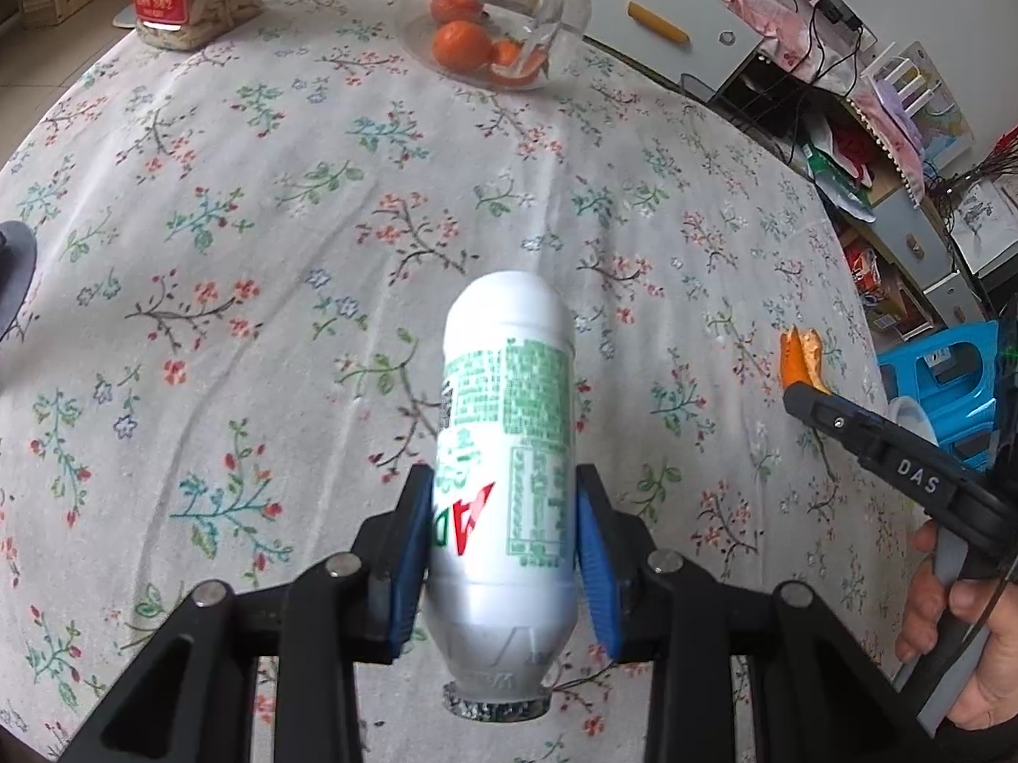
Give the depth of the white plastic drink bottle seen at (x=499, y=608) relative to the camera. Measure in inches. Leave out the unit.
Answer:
3.3
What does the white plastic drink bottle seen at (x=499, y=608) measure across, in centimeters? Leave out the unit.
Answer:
3.3
